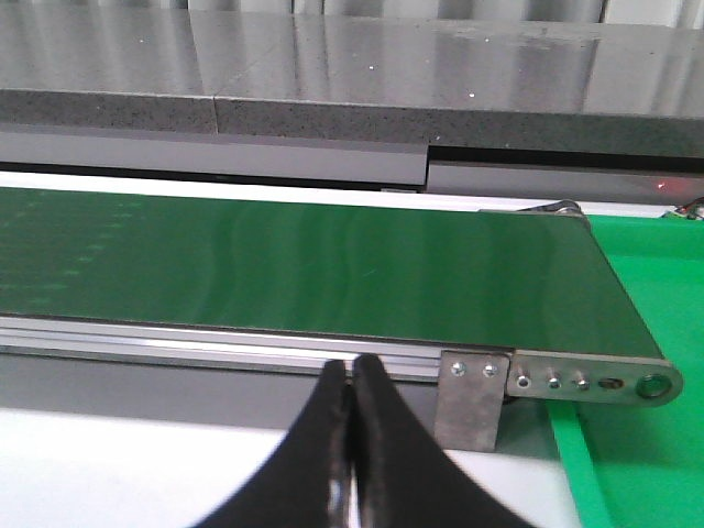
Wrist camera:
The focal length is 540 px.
In this photo, does the surface at (x=488, y=316) lie less than 50 cm from the point the shot was taken from? Reply YES or NO.
YES
Compare the depth of the surface at (x=573, y=134) and the surface at (x=127, y=472). Which is farther?
the surface at (x=573, y=134)
What's the depth to the surface at (x=608, y=497)?
approximately 27.4 cm
Say the depth of the surface at (x=572, y=460).
approximately 26.4 cm
Estimate the camera's range to the surface at (x=549, y=215).
approximately 39.0 cm
distance from camera to the surface at (x=315, y=353)?
approximately 28.0 cm
